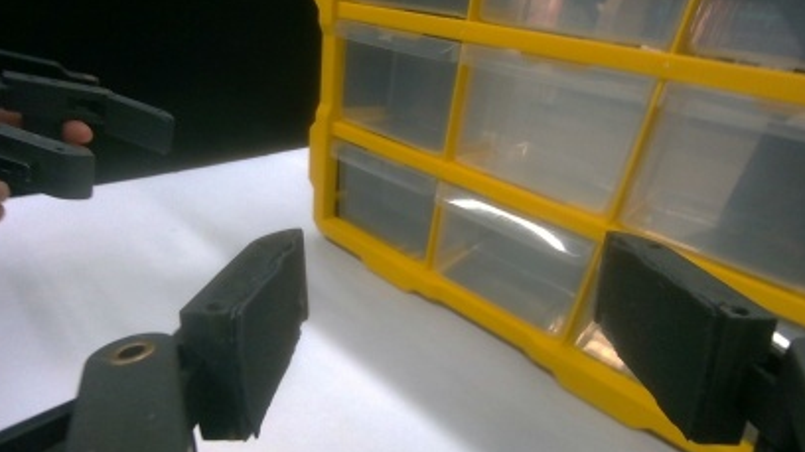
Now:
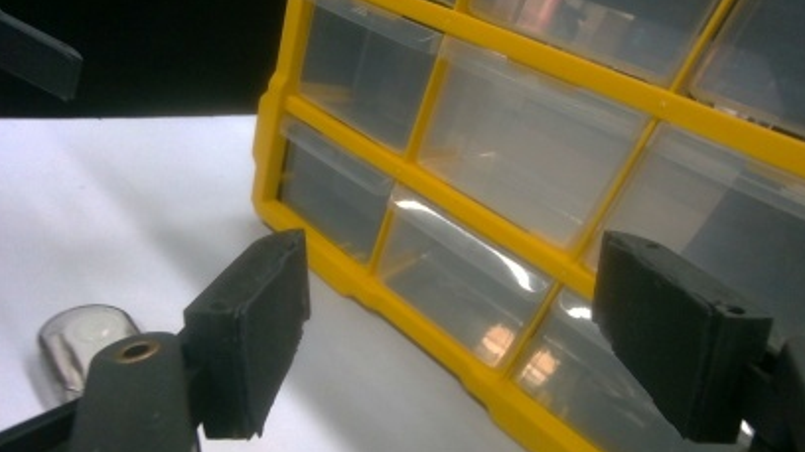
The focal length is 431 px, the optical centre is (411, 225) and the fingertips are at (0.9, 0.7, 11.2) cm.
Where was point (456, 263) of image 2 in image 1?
[505, 245]
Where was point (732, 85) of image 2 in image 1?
[732, 35]
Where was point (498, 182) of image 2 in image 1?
[533, 167]
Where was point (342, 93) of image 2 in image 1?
[380, 112]
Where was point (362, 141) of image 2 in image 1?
[403, 149]
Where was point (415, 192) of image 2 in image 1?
[457, 186]
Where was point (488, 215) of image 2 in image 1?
[526, 195]
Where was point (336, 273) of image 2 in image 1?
[398, 272]
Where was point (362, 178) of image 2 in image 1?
[408, 182]
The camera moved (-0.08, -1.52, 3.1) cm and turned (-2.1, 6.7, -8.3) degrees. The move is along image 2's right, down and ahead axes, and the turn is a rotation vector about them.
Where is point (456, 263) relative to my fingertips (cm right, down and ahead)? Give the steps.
Match in image 1: (505, 245)
Lens distortion: small
Without the rotation = (505, 245) rotated by (2.1, -6.7, 8.3) degrees = (451, 239)
Shift in y = 239 - 263 = -24 px
Pixels from centre = 239 - 225 = 14 px
Depth = (focal length * move down - pixels from centre * move ahead) / shift = (431 * (-1.52) - 14 * 3.1) / (-24) = (-655.12 - 43.4) / (-24) = -698.52 / (-24) = 29.1 cm
Right of the camera = (x - centre x) * depth / focal length = (456 - 411) * 29.1 / 431 = 3.0 cm
Down from the camera = (y - centre y) * depth / focal length = (263 - 225) * 29.1 / 431 = 2.6 cm
Offset = (right, down, depth) - fingertips = (3.0, 2.6, 29.1) - (0.9, 0.7, 11.2) = (2.1, 1.9, 17.9) cm
Between the fingers? no
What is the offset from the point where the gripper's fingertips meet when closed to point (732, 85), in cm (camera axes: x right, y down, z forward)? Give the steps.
Match in image 1: (732, 35)
Lens distortion: small
Without the rotation = (732, 35) rotated by (2.1, -6.7, 8.3) degrees = (686, 74)
Shift in x = 686 - 732 = -46 px
Pixels from centre = 686 - 411 = 275 px
Depth = (focal length * move right - pixels from centre * move ahead) / shift = (431 * (-0.08) - 275 * 3.1) / (-46) = (-34.48 - 852.5) / (-46) = -886.98 / (-46) = 19.3 cm
Right of the camera: about 14.6 cm
Down from the camera: about -6.3 cm
Offset = (right, down, depth) - fingertips = (14.6, -6.3, 19.3) - (0.9, 0.7, 11.2) = (13.7, -7.0, 8.1) cm
Between the fingers? no
